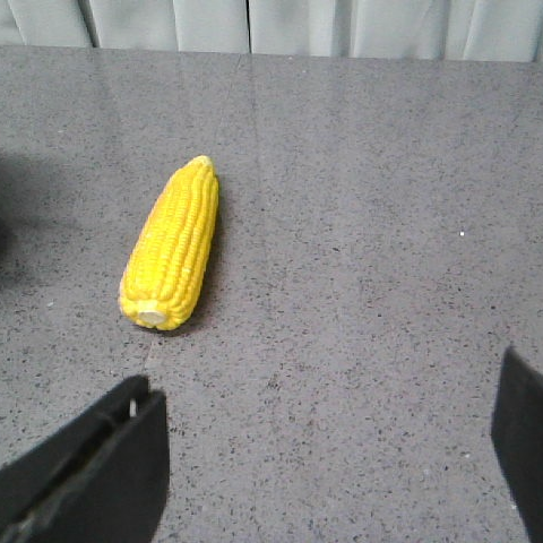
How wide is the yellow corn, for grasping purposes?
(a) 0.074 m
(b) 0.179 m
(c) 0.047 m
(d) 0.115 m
c
